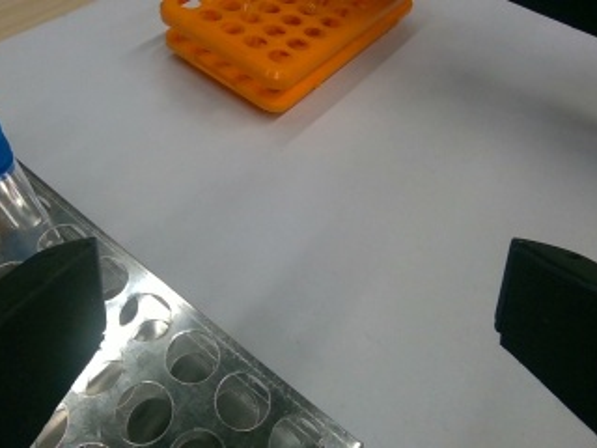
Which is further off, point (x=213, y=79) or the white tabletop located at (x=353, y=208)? point (x=213, y=79)
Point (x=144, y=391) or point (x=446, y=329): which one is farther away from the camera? point (x=446, y=329)
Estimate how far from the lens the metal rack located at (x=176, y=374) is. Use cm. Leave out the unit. 13.6
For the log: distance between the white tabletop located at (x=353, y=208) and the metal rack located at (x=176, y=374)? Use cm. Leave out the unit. 18.2
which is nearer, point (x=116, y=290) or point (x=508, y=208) point (x=116, y=290)
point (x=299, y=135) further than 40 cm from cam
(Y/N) N
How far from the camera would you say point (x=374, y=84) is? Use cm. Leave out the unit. 36.9
